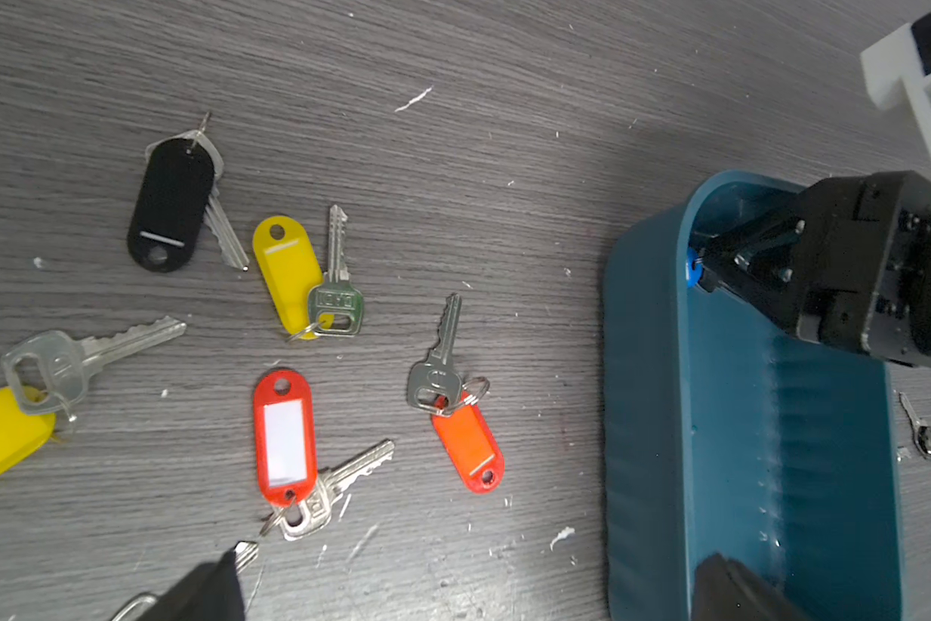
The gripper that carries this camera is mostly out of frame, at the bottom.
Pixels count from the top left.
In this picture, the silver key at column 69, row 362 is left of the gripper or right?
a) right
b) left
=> b
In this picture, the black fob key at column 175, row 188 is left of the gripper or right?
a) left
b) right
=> a
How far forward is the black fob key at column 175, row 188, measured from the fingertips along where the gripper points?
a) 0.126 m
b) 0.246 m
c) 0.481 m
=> a
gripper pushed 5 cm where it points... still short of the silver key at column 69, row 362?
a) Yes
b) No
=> a
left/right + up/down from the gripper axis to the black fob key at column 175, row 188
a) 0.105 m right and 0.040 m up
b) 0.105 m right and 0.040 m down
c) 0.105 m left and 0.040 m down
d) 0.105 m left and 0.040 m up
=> d
